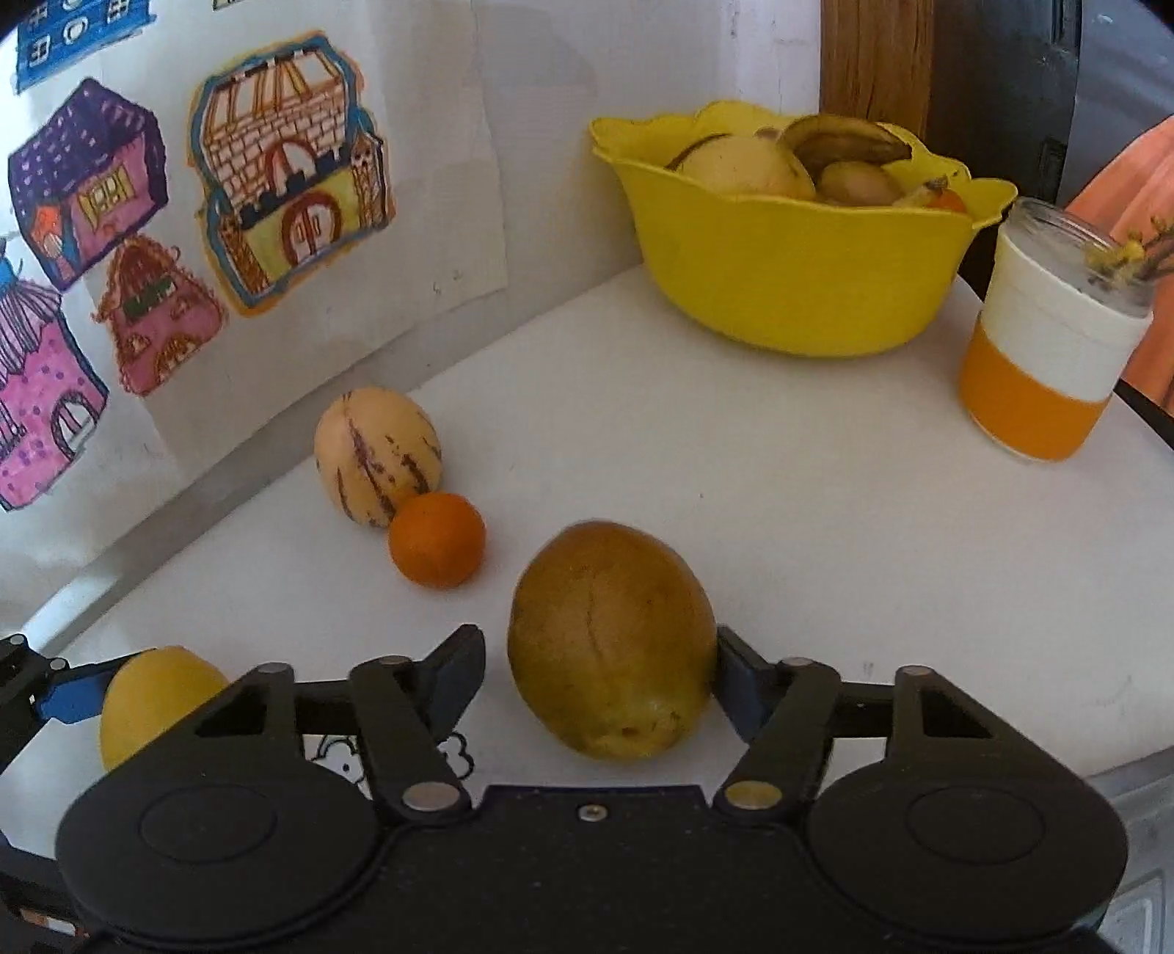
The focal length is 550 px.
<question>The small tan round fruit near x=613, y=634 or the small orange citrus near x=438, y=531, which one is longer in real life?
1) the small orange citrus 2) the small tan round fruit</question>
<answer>2</answer>
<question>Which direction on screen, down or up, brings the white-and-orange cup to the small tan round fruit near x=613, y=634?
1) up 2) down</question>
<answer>2</answer>
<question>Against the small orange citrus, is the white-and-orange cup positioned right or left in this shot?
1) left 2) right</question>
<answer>2</answer>
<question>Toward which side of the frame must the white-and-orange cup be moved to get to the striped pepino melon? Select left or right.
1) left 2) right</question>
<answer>1</answer>
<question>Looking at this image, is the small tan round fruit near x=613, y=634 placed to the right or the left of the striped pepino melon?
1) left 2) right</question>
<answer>2</answer>
